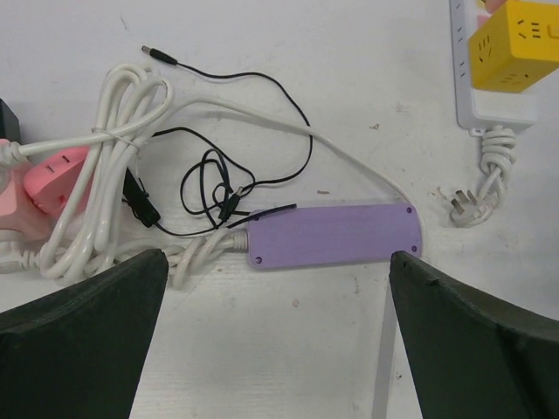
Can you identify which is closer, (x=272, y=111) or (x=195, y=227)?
(x=195, y=227)

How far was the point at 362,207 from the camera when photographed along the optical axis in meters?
0.341

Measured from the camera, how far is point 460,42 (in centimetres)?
40.9

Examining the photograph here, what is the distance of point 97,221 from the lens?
233 mm

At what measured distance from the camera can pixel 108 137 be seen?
263mm

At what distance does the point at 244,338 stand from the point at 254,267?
63mm

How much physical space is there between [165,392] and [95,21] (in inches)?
13.85

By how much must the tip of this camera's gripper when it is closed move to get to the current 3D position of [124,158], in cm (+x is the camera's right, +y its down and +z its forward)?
(-10.5, -5.4, 11.1)

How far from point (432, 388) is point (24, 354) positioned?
0.322 ft

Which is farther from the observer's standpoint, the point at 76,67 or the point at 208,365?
the point at 76,67

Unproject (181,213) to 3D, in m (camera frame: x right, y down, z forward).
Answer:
(-0.089, 0.004, 0.348)

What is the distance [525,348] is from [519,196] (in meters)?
0.413

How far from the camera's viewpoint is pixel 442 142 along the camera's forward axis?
1.325ft

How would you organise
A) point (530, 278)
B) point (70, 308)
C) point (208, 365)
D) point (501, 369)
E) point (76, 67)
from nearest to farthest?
point (501, 369), point (70, 308), point (208, 365), point (76, 67), point (530, 278)

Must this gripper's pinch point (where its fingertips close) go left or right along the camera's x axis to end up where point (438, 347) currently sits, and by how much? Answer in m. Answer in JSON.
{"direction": "right", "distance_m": 0.043}

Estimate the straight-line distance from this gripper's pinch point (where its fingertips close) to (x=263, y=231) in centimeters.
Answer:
17.2

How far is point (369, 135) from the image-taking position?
392mm

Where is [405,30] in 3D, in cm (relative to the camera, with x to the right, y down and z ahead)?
(14.2, -20.2, 42.2)

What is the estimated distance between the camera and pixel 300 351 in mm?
343

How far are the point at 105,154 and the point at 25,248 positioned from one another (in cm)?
10.0

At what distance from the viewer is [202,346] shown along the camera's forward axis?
0.331 m

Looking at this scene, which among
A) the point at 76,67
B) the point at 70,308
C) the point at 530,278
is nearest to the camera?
the point at 70,308

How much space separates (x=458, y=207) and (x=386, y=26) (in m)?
0.216

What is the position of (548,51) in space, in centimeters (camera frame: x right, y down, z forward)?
(24.4, -14.3, 33.5)

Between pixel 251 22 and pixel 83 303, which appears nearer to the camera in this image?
pixel 83 303

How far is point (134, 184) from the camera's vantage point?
0.335 m

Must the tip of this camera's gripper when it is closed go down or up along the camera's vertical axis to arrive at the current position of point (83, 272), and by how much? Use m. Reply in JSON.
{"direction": "down", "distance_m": 0.025}
